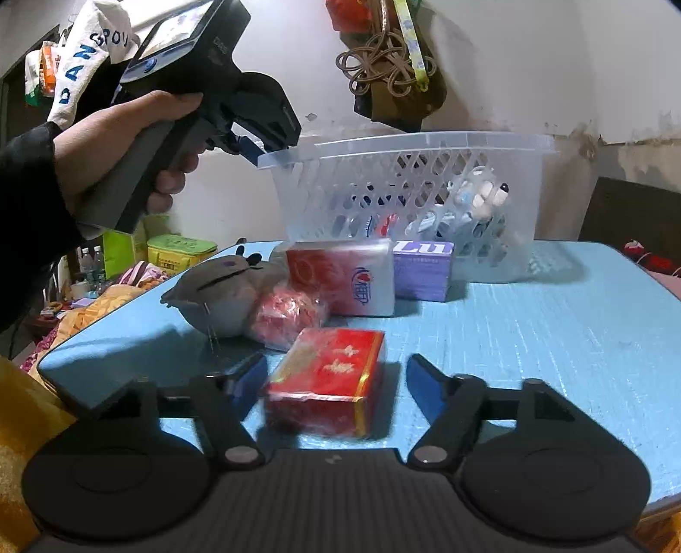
(1) How far into the scene is the red-and-gold foil-wrapped box at (329, 380), counting from the camera?
Solution: It's roughly 12.0 cm from the lens.
(2) Which of pixel (271, 104) and pixel (89, 195) is the camera farther from?
Solution: Pixel (271, 104) lies farther out.
(3) Could you work out the distance between pixel (159, 363) and pixel (238, 179)?
Solution: Just about 108.3 cm.
(4) Distance of pixel (367, 217) from camera < 45 cm? Return a boolean.
Solution: True
(5) From this vantage point, how far off is pixel (447, 164)?
Solution: About 23.5 cm from the camera.
